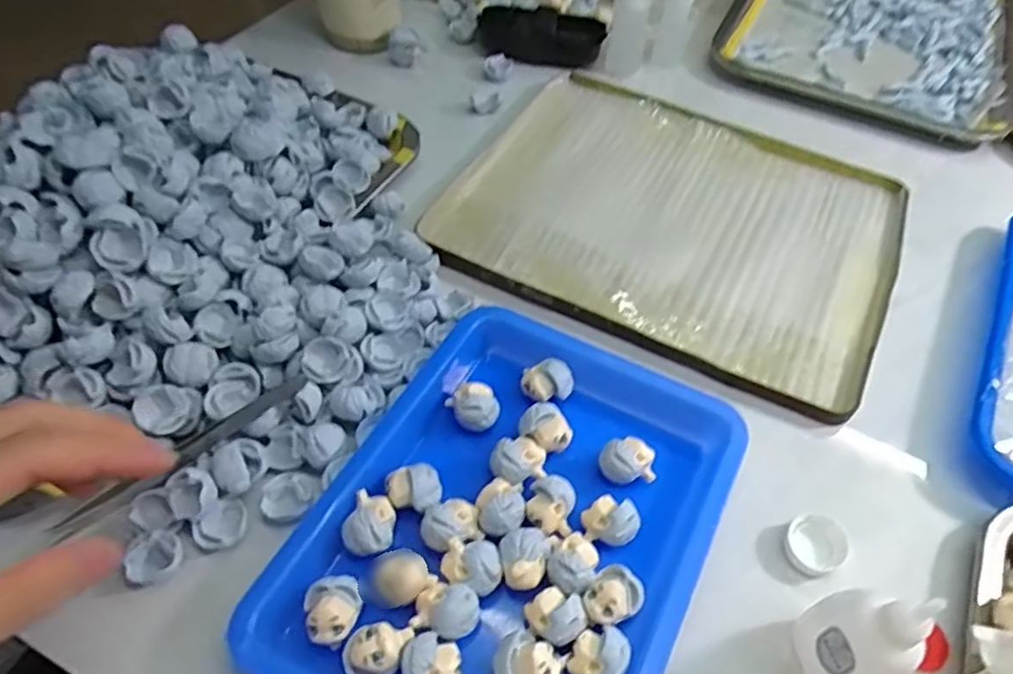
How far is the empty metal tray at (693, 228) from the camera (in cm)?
47.2
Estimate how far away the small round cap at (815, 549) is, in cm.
33.4
